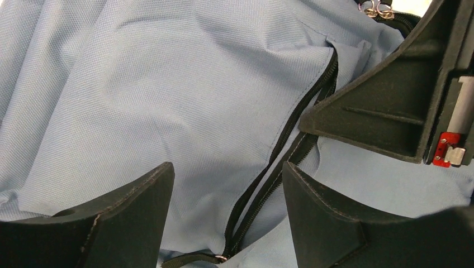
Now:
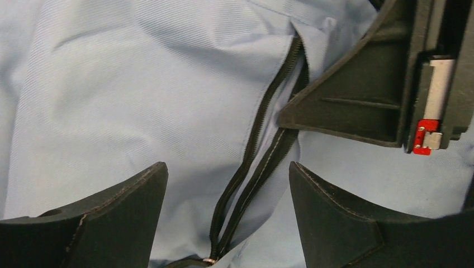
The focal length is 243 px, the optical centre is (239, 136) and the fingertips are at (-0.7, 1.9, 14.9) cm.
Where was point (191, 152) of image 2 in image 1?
[223, 147]
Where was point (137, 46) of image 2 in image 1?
[191, 38]
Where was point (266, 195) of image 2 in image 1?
[282, 197]
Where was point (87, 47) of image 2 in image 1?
[146, 31]
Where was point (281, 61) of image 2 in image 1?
[322, 70]
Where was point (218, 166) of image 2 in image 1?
[245, 164]
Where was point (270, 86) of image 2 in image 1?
[306, 94]
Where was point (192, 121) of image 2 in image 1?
[229, 117]
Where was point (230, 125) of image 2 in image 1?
[262, 126]
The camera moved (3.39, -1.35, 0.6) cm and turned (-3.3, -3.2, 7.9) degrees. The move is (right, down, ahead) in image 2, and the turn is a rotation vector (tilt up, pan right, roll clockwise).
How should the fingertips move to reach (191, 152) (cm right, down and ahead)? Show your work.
Same point in image 1: (223, 147)
Lens distortion: small
Corrected for the turn = (223, 147) rotated by (3.3, 3.2, -7.9) degrees = (237, 134)
Disparity in x = 237 - 191 = 46 px
Pixels from centre = 237 - 239 = -2 px
Depth = (focal length * move right - pixels from centre * move ahead) / disparity = (243 * 3.39 - (-2) * 0.6) / 46 = (823.77 - (-1.2)) / 46 = 824.97 / 46 = 17.9 cm
Right of the camera = (x - centre x) * depth / focal length = (191 - 239) * 17.9 / 243 = -3.5 cm
Down from the camera = (y - centre y) * depth / focal length = (152 - 136) * 17.9 / 243 = 1.2 cm
Offset = (right, down, depth) - fingertips = (-3.5, 1.2, 17.9) - (-0.7, 1.9, 14.9) = (-2.8, -0.7, 3.0) cm
Between the fingers? no
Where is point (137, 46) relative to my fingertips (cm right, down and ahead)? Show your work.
Same point in image 1: (191, 38)
Lens distortion: small
Corrected for the turn = (191, 38) rotated by (3.3, 3.2, -7.9) degrees = (190, 29)
Disparity in x = 190 - 137 = 53 px
Pixels from centre = 190 - 239 = -49 px
Depth = (focal length * move right - pixels from centre * move ahead) / disparity = (243 * 3.39 - (-49) * 0.6) / 53 = (823.77 - (-29.4)) / 53 = 853.17 / 53 = 16.1 cm
Right of the camera = (x - centre x) * depth / focal length = (137 - 239) * 16.1 / 243 = -6.8 cm
Down from the camera = (y - centre y) * depth / focal length = (46 - 136) * 16.1 / 243 = -6.0 cm
Offset = (right, down, depth) - fingertips = (-6.8, -6.0, 16.1) - (-0.7, 1.9, 14.9) = (-6.1, -7.9, 1.2) cm
Between the fingers? no
